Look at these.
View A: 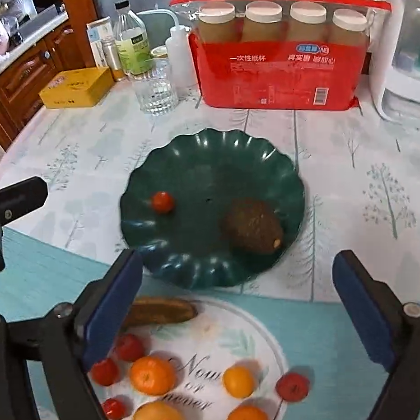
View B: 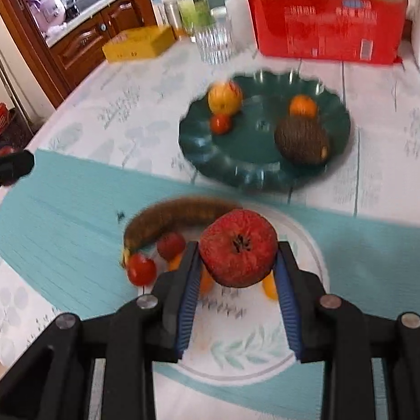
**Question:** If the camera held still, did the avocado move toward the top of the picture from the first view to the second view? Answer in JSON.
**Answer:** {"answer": "yes"}

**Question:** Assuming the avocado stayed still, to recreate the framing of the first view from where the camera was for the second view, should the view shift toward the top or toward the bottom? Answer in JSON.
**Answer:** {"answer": "toward the top"}

